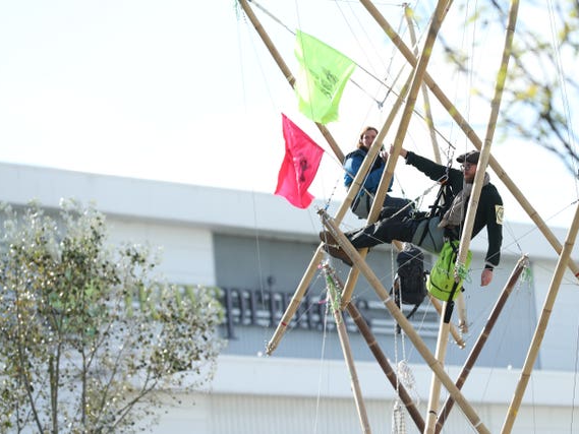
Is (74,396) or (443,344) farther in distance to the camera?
(74,396)

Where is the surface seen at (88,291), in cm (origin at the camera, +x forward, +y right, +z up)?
(2573, -304, -112)

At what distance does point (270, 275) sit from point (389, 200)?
22.5 metres

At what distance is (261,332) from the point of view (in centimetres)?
3791

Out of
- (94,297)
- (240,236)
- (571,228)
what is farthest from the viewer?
(240,236)

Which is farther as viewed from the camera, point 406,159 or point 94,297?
point 94,297

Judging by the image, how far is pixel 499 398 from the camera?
39.2 m

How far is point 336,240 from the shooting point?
15.0m

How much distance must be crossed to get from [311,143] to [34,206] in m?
12.3

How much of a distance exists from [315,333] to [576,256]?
25.8 feet

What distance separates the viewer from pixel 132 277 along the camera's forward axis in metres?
27.5

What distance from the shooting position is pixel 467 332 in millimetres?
17643

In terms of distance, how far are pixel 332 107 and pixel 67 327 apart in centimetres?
1040

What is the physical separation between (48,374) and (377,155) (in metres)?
12.3

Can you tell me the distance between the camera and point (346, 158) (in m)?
16.2

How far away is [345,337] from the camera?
17168 mm

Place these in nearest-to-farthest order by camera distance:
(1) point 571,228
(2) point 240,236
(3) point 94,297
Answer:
(1) point 571,228 < (3) point 94,297 < (2) point 240,236

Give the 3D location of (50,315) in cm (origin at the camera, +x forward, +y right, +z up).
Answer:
(2553, -358, -148)

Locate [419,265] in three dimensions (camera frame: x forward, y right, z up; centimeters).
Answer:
(1598, 122, -46)

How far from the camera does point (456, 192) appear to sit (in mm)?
15200

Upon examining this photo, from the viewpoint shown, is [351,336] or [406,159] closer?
[406,159]

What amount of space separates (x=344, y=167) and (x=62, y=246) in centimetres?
1057

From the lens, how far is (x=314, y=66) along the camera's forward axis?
1640 centimetres
